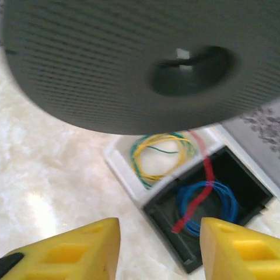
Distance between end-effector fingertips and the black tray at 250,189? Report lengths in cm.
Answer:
34.5 cm.
